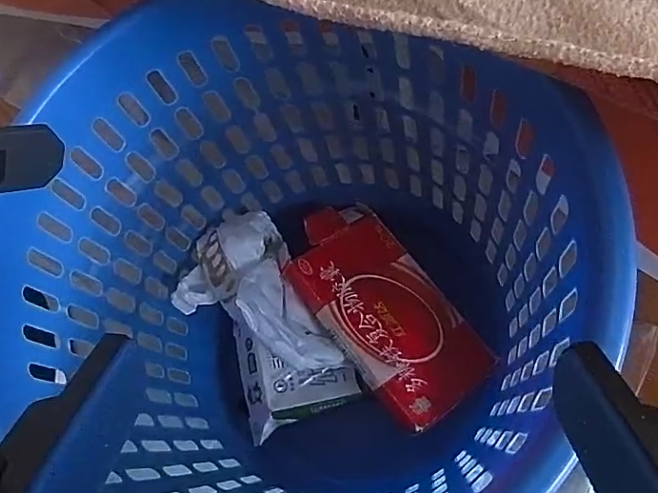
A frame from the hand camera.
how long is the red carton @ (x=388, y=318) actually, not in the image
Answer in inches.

Approx. 6.1 inches

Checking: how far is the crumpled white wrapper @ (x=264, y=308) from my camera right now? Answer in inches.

Approx. 12.9 inches

